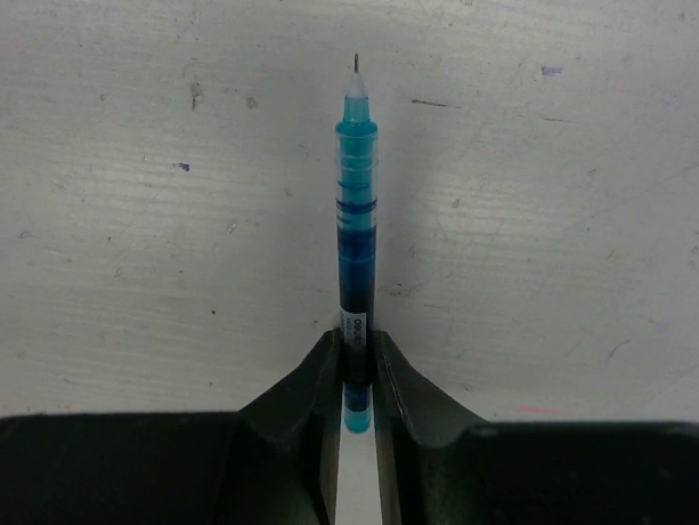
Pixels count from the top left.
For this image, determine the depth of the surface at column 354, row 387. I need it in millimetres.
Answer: Maybe 143 millimetres.
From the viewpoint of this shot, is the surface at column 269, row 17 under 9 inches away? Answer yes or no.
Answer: yes
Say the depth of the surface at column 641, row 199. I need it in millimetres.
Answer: Maybe 130 millimetres.
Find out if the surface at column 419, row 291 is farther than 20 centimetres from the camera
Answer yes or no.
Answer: no
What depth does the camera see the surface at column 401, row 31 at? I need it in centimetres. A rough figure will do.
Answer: That's 11 centimetres.
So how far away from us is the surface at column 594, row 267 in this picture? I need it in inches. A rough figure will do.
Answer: About 5 inches from the camera.
